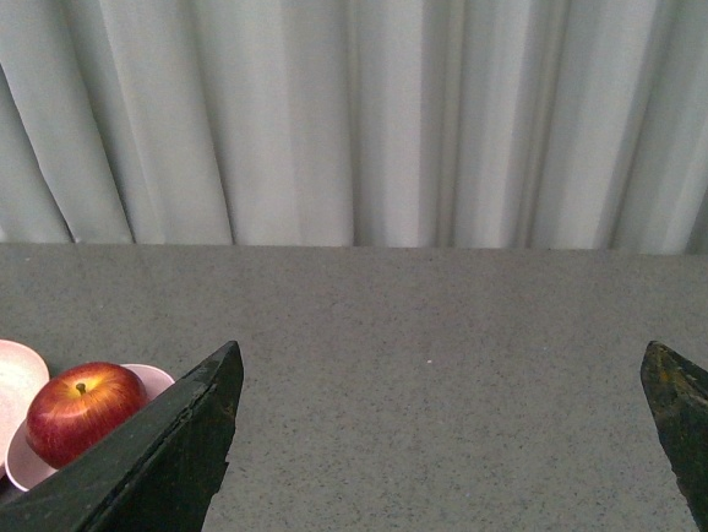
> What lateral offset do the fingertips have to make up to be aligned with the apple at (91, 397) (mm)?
Left 231 mm
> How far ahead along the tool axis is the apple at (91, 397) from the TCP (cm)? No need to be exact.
18 cm
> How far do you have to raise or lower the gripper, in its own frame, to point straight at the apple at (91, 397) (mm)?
Down 208 mm
